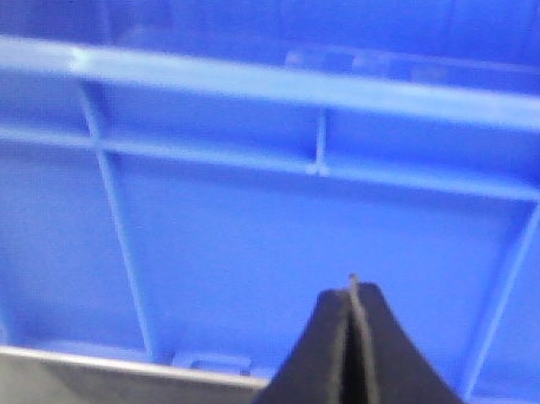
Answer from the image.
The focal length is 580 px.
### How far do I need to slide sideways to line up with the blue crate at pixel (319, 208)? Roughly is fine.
0.01 metres to the left.

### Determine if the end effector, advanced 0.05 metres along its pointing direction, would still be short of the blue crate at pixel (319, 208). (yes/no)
Yes.

